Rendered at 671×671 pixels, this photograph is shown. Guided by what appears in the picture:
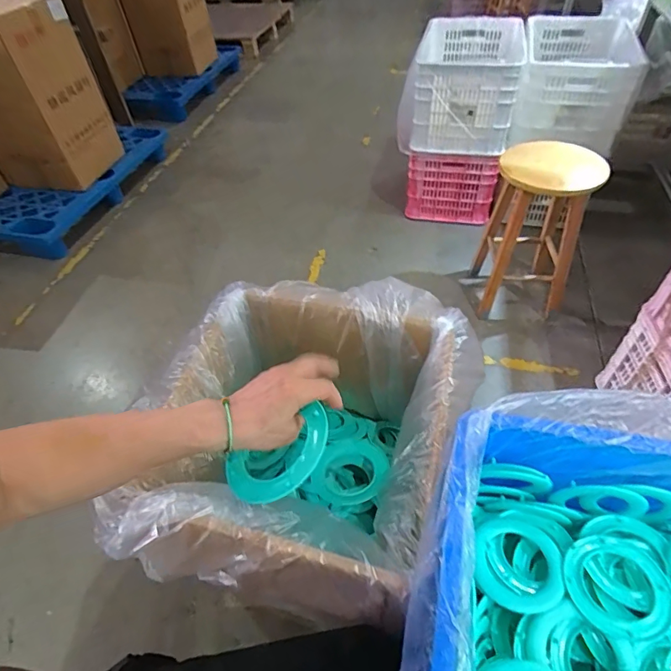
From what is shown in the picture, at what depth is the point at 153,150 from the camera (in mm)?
2193

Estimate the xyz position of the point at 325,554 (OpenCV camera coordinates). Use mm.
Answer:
(-10, 238, 471)

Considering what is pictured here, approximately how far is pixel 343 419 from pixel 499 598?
0.452 m

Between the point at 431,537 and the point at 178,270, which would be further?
the point at 178,270

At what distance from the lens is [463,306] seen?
158.2cm

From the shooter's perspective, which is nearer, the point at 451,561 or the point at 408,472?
the point at 451,561

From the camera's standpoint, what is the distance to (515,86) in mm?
1468

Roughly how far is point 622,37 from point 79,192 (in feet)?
7.064

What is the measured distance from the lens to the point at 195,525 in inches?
19.76

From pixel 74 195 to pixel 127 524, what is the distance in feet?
5.811

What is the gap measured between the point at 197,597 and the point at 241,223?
1741mm

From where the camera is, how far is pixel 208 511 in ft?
1.677

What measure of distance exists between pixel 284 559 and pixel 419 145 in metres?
1.601

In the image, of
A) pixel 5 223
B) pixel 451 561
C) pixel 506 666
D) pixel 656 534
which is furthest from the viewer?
pixel 5 223

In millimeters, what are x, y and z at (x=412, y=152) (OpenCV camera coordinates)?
(293, -696, 1715)

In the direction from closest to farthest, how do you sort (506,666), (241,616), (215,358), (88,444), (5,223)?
(88,444), (506,666), (215,358), (241,616), (5,223)

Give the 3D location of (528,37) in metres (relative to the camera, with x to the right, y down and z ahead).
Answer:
(0.717, -1.103, 1.675)

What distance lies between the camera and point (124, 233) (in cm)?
189.0

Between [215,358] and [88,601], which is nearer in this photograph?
[215,358]

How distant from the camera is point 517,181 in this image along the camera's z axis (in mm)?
1216

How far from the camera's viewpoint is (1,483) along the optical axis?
1.062 ft

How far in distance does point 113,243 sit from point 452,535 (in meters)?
1.850

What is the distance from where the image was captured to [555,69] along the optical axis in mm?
1428
